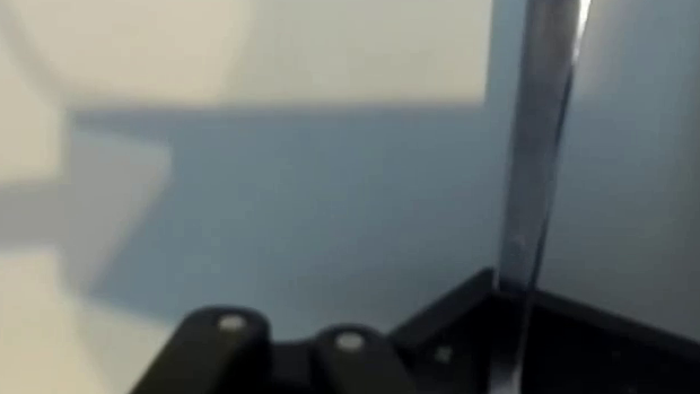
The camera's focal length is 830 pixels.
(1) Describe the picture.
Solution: A black gripper holds a slim, shiny metal object upright in front of a pale surface with blue-grey shadows.
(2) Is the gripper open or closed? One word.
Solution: Closed
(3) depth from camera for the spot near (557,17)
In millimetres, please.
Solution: 162 mm.
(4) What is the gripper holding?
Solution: A slim, shiny silver metal object
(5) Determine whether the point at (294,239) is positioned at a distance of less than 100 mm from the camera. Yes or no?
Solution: No.
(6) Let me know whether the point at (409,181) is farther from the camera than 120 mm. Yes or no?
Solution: Yes.
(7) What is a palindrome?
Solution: A palindrome is a word or phrase that reads the same forwards and backwards, such as "level".
